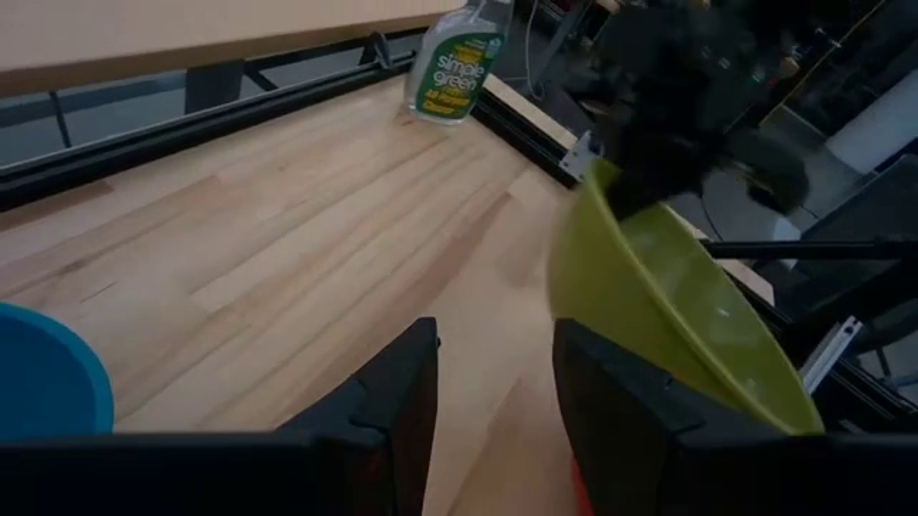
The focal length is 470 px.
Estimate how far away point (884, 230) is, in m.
1.453
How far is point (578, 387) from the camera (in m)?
0.090
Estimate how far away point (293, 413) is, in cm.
33.6
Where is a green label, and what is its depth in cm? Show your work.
Position in the image: (464, 56)
Endpoints: (436, 115), (474, 33)
Span in the image = sqrt((474 - 436)^2 + (115 - 33)^2) = 90 px
Actual span ≈ 12.2 cm
Depth = focal length * actual span / span in the image = 470 * 12.2 / 90 = 63.7 cm
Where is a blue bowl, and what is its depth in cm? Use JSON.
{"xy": [55, 387], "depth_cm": 24.7}
